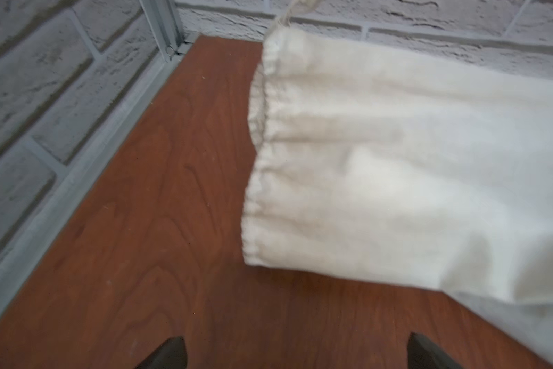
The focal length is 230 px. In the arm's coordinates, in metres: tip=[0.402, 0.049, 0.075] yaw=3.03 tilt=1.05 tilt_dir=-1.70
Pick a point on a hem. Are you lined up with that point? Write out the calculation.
Hem: pixel (258, 158)
Spot straight below the gripper: (295, 354)
Offset right in the image: about -0.026 m
Offset up in the image: about 0.104 m
Image right, in the arm's axes = (cos(yaw), sin(yaw)) = (cos(3.03), sin(3.03)) = (-0.994, 0.111)
Image up, in the arm's axes = (-sin(yaw), cos(yaw)) = (-0.111, -0.994)
Move = offset right * image right + offset up * image up = -0.026 * (-0.994, 0.111) + 0.104 * (-0.111, -0.994) = (0.014, -0.106) m
New position = tip + move = (0.402, 0.049) + (0.014, -0.106) = (0.416, -0.057) m
Length of the move = sqrt(0.014^2 + (-0.106)^2) = 0.107 m
Lined up (within 0.02 m)? 0.107 >= 0.02, so no
